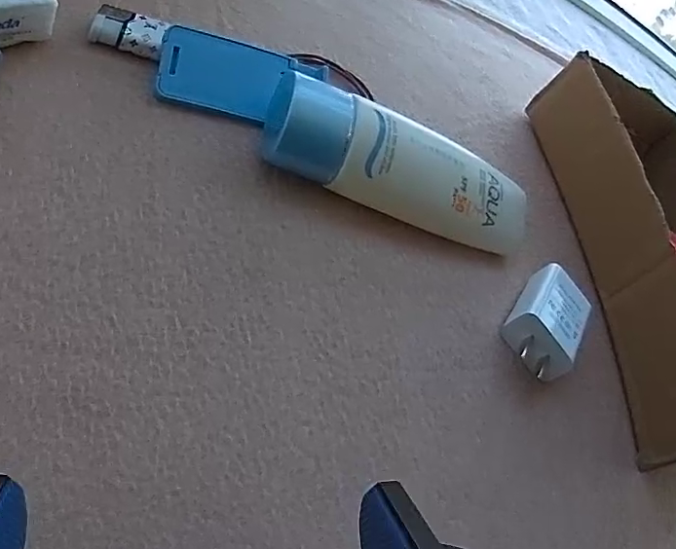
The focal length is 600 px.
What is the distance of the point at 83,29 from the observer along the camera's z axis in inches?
9.47

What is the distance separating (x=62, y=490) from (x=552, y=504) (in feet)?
0.686

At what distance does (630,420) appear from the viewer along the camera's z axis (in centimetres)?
31.2

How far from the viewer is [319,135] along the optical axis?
0.783 feet

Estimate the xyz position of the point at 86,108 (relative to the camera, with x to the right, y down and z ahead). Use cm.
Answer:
(-9.8, -6.9, 21.9)

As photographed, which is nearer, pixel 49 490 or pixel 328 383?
pixel 49 490

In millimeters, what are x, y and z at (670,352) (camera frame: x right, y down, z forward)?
(186, 37, 291)

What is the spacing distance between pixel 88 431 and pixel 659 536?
310mm

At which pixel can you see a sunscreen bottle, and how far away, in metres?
(395,168), 0.254 metres

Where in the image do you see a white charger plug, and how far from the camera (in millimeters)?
(546, 321), 266 millimeters

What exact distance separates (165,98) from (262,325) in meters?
0.107

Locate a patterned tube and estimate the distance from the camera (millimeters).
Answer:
[123, 29], 238 millimeters

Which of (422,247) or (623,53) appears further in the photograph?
(623,53)

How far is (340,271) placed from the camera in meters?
0.244

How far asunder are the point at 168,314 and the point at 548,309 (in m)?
0.175

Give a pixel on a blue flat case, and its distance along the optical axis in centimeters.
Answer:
[220,76], 25.0 centimeters

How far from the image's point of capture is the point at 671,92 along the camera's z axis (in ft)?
2.487

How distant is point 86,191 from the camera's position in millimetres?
202

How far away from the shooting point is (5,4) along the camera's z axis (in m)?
0.193

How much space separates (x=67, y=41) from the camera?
23.3 centimetres
